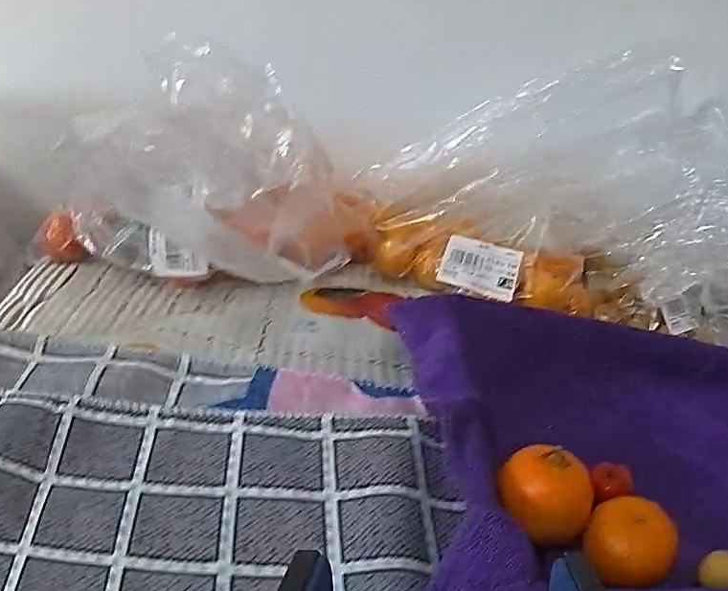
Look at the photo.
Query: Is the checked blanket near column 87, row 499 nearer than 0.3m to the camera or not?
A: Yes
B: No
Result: A
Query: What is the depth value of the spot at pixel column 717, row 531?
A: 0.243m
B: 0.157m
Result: A
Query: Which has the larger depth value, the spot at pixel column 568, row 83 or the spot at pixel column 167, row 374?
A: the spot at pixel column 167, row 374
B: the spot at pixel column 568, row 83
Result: B
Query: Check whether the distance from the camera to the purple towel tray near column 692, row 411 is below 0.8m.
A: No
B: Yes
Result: B
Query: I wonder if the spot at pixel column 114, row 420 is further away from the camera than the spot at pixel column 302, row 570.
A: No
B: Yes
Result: B
